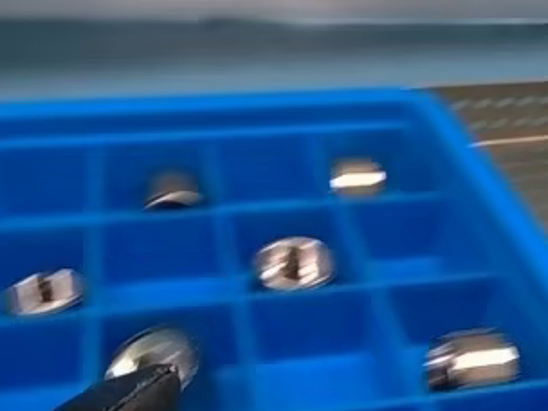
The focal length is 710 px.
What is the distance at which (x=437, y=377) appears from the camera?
9.38 inches

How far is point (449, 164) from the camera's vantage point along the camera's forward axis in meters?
0.30

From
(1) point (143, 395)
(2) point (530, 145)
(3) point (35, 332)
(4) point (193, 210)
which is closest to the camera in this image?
(1) point (143, 395)

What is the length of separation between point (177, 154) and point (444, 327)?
14.6 centimetres

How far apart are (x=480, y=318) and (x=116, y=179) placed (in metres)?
0.17

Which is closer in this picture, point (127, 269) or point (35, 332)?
point (35, 332)

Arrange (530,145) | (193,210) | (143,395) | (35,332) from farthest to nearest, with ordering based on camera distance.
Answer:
(530,145) > (193,210) > (35,332) > (143,395)

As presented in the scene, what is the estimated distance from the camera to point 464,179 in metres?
0.29

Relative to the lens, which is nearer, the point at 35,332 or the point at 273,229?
the point at 35,332

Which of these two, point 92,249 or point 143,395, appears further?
point 92,249

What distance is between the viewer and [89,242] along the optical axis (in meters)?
0.28

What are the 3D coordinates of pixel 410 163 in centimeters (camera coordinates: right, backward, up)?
(6.5, -34.0, 2.0)

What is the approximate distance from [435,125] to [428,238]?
0.05m

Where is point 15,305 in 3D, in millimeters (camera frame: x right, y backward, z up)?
(-95, -263, -37)

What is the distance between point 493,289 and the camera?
0.862 ft

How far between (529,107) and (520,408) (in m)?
0.28

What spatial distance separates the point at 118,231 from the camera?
0.943ft

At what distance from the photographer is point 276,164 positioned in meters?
0.34

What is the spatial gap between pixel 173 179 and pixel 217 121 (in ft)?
0.12

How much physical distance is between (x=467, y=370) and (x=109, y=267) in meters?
0.15

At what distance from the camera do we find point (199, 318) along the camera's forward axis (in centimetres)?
24.6

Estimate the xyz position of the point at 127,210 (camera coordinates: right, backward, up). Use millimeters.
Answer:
(-64, -319, -3)

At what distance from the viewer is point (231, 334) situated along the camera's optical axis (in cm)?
24.9
